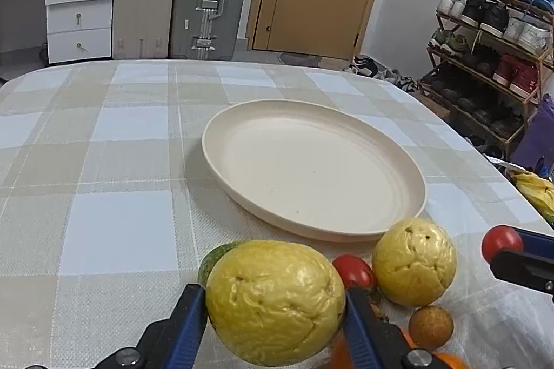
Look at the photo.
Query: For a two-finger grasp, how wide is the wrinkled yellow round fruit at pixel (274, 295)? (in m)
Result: 0.047 m.
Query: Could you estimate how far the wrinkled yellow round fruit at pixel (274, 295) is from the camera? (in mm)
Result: 100 mm.
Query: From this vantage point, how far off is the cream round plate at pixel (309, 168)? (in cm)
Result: 29.5 cm.
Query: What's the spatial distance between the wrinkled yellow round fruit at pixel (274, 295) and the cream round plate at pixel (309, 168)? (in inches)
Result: 8.1 in.
